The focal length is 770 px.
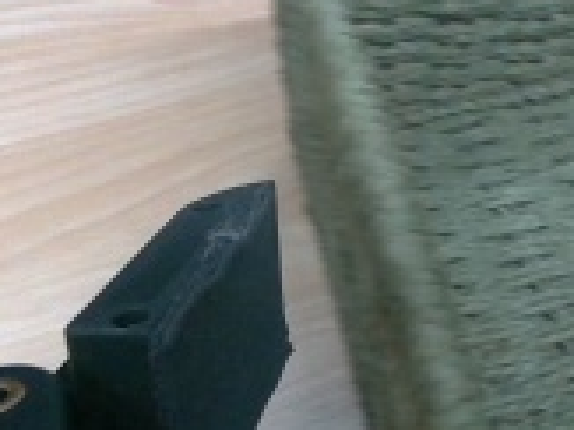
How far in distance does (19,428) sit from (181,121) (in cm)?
21.0

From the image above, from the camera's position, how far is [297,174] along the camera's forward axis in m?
0.252

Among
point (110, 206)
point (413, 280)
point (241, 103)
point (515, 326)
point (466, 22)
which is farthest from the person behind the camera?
point (241, 103)

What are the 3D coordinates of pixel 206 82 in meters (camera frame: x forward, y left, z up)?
(0.284, 0.027, 0.047)

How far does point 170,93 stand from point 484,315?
0.455 ft

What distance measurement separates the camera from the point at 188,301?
0.079m

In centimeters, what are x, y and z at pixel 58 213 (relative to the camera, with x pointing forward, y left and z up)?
(25.6, 6.8, 0.1)

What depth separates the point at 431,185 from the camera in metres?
0.236

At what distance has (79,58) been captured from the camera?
0.979ft

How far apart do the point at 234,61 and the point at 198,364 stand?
21.9cm

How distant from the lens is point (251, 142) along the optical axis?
26.5cm

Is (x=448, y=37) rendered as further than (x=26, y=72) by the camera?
No

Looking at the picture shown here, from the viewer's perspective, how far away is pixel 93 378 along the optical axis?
7.6 cm

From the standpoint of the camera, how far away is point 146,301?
7.9cm

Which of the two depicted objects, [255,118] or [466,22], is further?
[255,118]

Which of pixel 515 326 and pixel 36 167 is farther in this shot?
pixel 36 167

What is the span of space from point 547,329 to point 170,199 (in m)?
0.124

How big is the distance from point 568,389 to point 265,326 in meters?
0.123

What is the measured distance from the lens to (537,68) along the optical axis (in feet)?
0.809

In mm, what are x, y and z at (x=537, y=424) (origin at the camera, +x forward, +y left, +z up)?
(188, -64, -54)

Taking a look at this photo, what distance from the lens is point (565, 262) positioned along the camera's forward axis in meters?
0.214

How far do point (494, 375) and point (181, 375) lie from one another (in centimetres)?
13.8

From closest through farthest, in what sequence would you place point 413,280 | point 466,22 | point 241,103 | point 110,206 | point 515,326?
point 413,280 < point 515,326 < point 466,22 < point 110,206 < point 241,103
